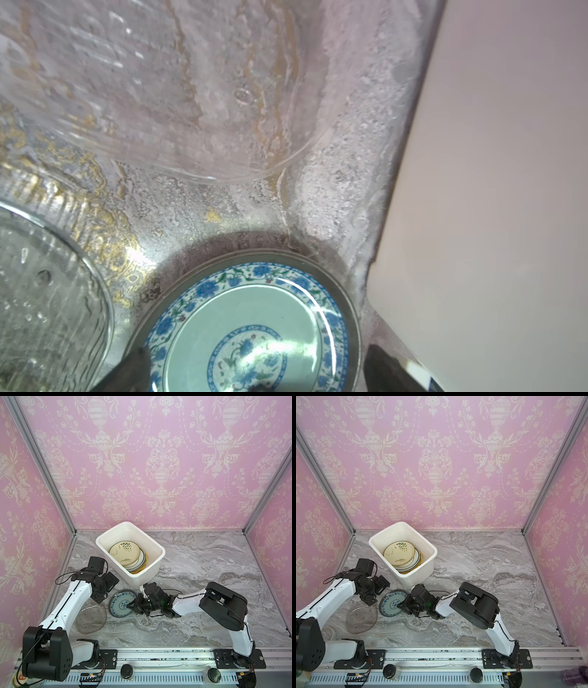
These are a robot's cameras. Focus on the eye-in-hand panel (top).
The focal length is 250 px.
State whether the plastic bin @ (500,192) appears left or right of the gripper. right
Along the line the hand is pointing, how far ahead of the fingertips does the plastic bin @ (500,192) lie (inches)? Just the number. 1.4
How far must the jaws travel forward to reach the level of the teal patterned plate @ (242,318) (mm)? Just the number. 53
